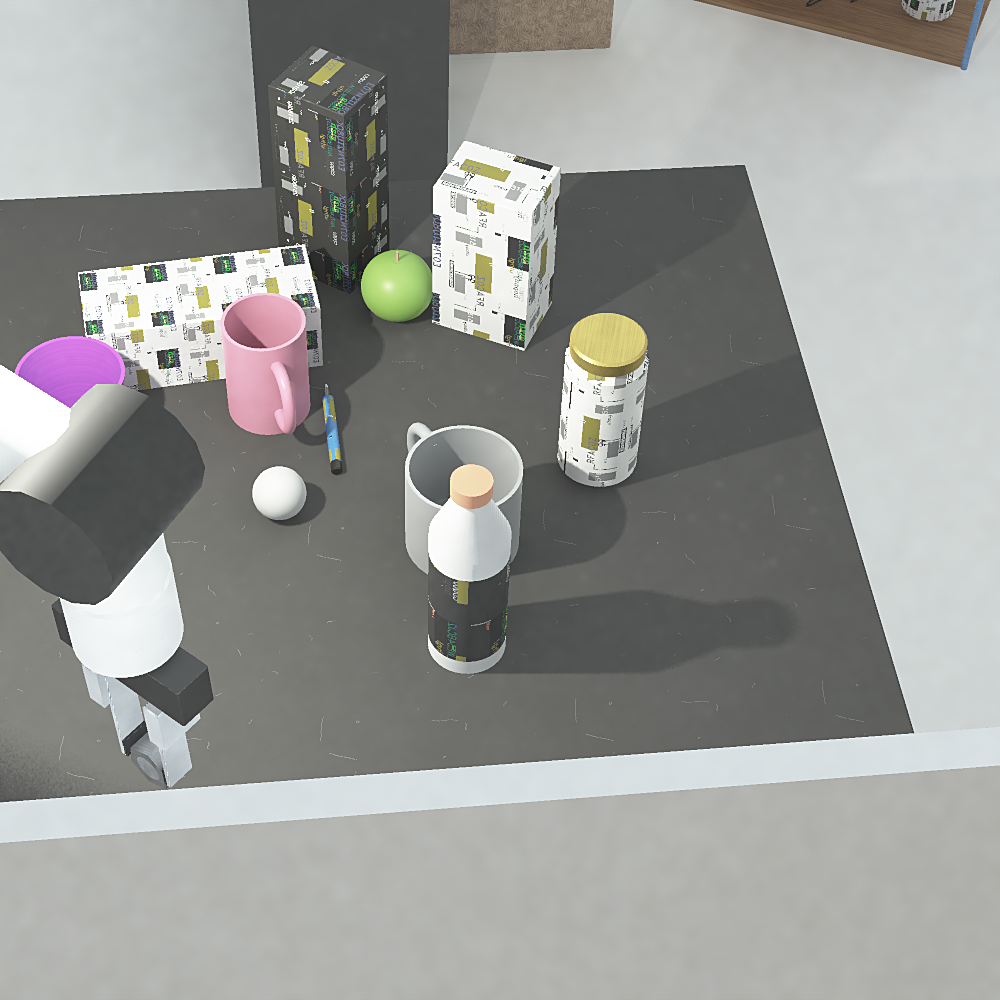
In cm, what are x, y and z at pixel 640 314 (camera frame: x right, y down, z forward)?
(12.4, -16.4, 178.1)

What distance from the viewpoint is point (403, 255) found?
173.6 centimetres

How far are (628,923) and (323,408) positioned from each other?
0.816 meters

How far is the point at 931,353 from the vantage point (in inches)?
115.81

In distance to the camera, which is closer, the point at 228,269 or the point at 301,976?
the point at 301,976

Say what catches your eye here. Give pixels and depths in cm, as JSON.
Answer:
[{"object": "jar", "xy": [602, 399], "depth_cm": 156.0}, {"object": "box", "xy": [494, 244], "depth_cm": 166.9}]

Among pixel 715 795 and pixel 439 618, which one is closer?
pixel 715 795

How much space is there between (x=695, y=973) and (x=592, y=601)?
59.3cm

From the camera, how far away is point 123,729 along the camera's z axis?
1.339 meters

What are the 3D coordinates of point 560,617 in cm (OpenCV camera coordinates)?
(4.7, 9.1, 155.2)

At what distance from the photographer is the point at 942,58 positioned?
3405 millimetres

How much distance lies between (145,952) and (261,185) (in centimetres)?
231.0

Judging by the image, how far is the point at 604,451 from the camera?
1604 millimetres

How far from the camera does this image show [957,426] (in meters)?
2.845

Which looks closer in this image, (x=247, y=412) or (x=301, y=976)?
(x=301, y=976)

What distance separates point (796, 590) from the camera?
1578 millimetres

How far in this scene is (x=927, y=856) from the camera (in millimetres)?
931

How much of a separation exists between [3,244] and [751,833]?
1.140 meters
